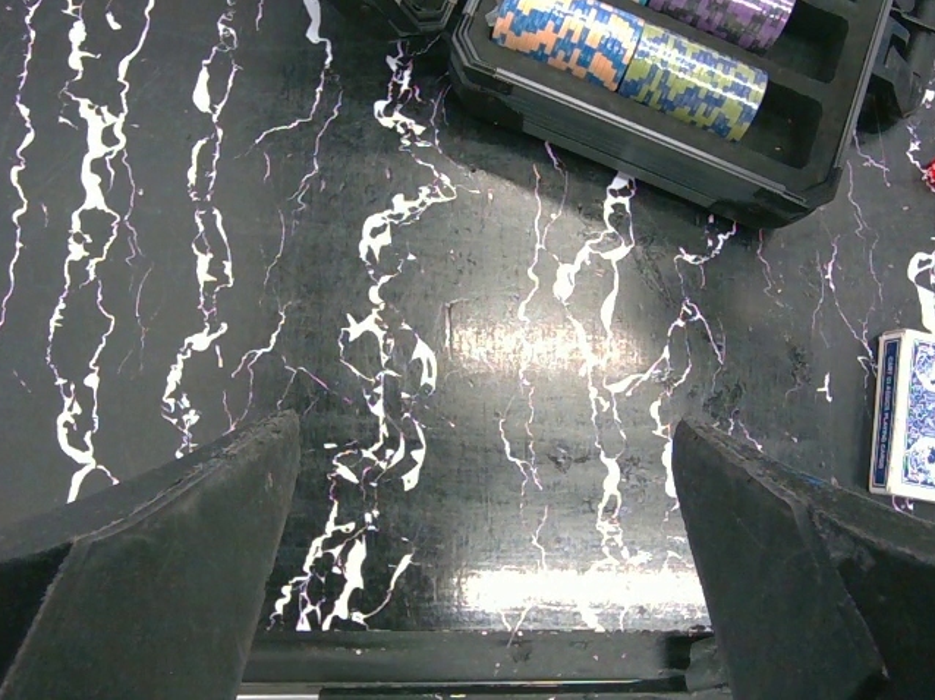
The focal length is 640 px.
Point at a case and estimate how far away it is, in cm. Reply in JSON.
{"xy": [765, 179], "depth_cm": 31.5}
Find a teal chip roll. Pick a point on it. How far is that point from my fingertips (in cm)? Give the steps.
Where the fingertips would meet: pixel (482, 430), depth ≈ 14.9 cm
Teal chip roll: pixel (683, 78), depth ≈ 30.2 cm
Ahead = object depth − fingertip depth = 30.2 − 14.9 = 15.3 cm
Right of the fingertips ≈ 9.4 cm
Down from the fingertips ≈ -15.1 cm
Straight-line distance = √(ahead² + right² + down²) = √(15.3² + 9.4² + (-15.1)²) = 23.5 cm
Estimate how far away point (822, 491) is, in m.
0.096
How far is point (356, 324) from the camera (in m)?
0.336
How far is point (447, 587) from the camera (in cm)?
32.1
